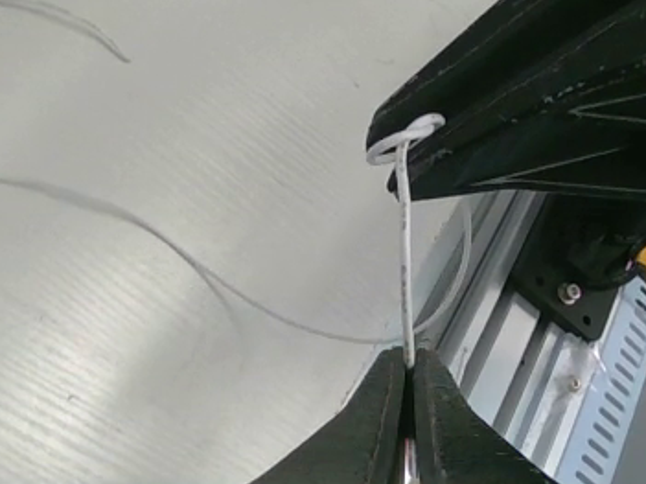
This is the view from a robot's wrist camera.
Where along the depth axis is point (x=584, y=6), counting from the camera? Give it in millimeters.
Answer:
Roughly 139 millimeters.
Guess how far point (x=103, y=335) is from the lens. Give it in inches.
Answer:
I'd say 12.4 inches.
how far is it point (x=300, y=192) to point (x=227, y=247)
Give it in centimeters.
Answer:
Roughly 5.1 centimeters in a straight line.
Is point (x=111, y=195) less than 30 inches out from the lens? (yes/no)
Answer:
Yes.
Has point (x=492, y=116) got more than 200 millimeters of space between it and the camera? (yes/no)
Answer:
No.
